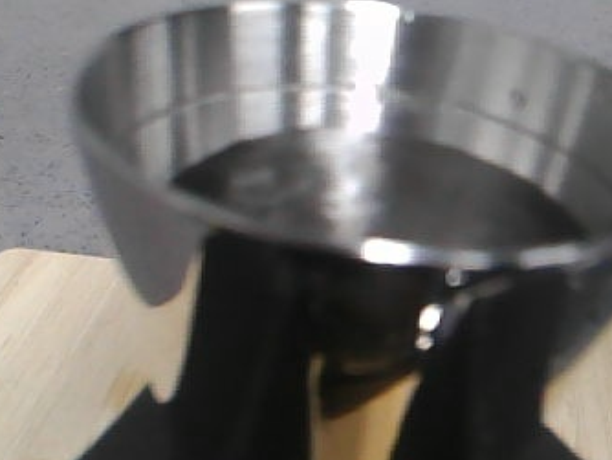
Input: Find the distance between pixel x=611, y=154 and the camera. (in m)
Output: 0.088 m.
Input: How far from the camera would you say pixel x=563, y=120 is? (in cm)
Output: 9.3 cm.
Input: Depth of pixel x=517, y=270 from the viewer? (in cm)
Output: 4.7 cm.
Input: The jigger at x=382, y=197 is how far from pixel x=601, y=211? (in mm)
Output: 22 mm.
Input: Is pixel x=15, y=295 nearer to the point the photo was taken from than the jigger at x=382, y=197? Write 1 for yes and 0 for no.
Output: 0
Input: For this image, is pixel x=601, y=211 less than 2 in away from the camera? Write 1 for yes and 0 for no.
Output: 0
